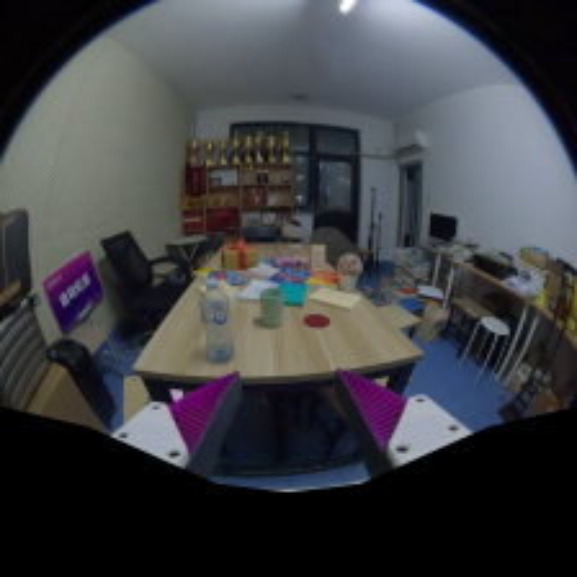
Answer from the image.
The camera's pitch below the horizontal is 22 degrees.
